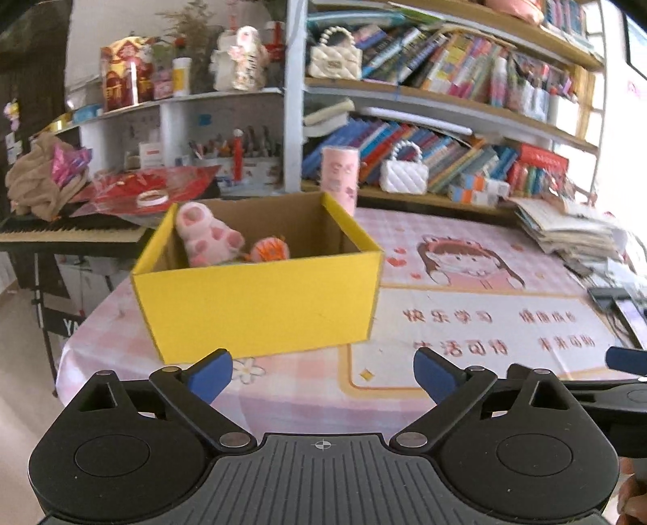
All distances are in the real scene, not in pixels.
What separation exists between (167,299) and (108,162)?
3.641ft

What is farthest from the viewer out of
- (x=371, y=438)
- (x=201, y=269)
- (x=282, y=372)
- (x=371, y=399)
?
(x=282, y=372)

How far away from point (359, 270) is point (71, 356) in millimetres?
398

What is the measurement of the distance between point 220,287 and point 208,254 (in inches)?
5.75

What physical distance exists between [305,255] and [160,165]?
0.688 m

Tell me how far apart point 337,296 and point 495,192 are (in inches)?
28.17

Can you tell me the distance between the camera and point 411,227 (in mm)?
685

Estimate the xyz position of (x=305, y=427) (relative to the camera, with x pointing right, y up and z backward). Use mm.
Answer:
(-18, -140, -260)

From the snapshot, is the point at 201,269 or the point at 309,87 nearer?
the point at 201,269

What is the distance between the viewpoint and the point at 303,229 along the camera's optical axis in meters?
0.486

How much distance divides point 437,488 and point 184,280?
0.847 feet

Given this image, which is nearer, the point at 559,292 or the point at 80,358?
the point at 80,358

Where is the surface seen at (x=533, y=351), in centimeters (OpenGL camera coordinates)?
(29.2, -10.2, -33.9)

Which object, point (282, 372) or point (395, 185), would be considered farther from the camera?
point (395, 185)

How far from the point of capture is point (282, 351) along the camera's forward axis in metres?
0.329

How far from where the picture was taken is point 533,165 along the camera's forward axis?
0.763 m

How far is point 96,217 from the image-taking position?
0.571 meters

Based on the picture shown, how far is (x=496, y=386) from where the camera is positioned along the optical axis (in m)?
0.081

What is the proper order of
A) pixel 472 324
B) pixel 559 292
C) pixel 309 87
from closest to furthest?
pixel 472 324 → pixel 559 292 → pixel 309 87

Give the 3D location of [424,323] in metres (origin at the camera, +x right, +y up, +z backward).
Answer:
(0.135, -0.061, -0.389)

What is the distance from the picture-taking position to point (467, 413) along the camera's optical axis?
68mm

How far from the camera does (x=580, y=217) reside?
1.843 ft

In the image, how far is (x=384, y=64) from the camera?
64.3 centimetres
